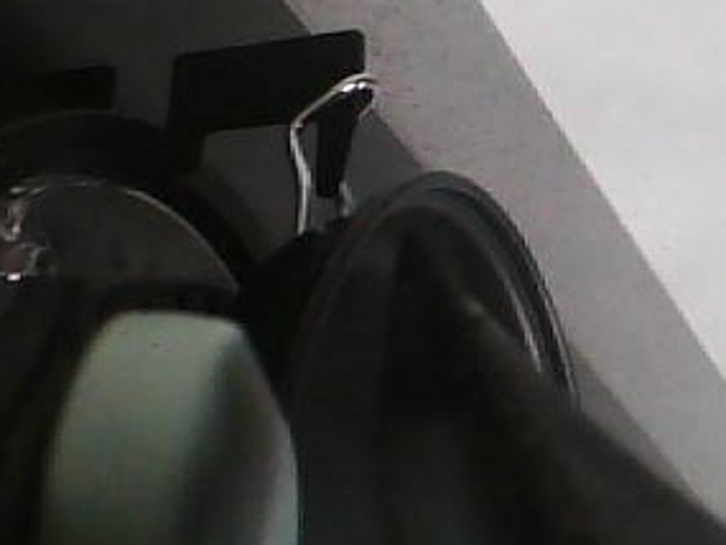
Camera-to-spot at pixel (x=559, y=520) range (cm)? 8.5 cm.
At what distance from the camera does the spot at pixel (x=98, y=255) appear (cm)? 26.5 cm.
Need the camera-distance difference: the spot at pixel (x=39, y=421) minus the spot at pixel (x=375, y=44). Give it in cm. -32.8 cm.
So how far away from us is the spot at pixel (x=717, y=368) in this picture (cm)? 85.1 cm.
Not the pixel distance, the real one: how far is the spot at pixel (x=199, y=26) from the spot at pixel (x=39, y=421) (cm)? 24.4 cm.
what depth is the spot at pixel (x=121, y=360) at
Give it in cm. 10.9 cm.
